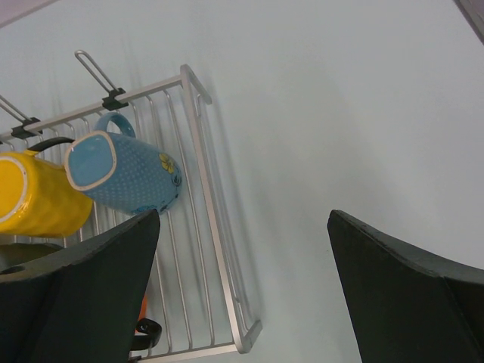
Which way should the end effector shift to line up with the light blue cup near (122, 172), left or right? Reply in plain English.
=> Going by the photo, left.
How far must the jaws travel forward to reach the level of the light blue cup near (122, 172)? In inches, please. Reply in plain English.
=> The light blue cup near (122, 172) is 3.4 inches ahead.
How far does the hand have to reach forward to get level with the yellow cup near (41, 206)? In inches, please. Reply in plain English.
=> Something like 3.2 inches.
